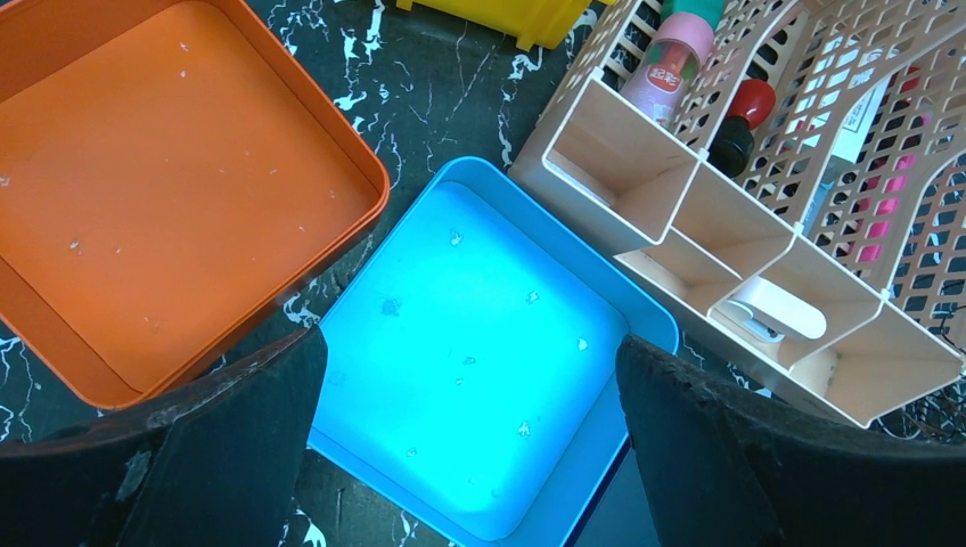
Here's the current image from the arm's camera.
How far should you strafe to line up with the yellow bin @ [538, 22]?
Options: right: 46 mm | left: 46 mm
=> right: 46 mm
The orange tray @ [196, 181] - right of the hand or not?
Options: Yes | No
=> No
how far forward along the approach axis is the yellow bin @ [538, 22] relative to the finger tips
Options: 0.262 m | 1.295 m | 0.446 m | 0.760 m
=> 0.262 m
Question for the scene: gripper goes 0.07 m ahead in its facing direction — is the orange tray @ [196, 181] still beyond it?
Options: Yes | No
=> Yes
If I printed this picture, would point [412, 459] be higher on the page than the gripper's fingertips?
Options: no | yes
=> no
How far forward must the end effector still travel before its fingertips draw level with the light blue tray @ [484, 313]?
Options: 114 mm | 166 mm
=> 114 mm
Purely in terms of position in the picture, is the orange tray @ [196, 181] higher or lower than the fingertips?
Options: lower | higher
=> higher
